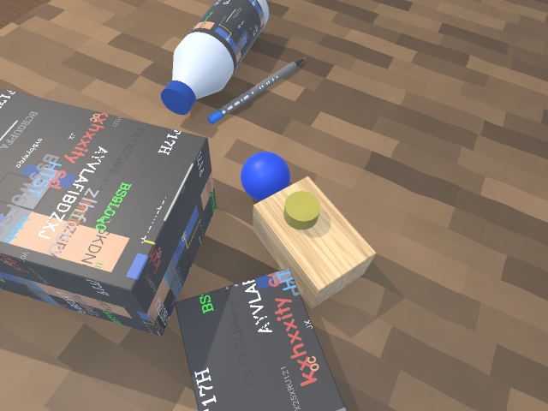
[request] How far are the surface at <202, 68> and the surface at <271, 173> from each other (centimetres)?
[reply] 13.5 cm.
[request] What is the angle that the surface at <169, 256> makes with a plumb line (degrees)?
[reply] 0°.
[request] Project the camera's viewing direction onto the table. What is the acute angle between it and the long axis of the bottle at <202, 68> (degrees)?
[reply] 15°.
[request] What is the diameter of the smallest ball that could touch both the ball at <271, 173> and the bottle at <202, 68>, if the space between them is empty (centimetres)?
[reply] 8.2 cm.
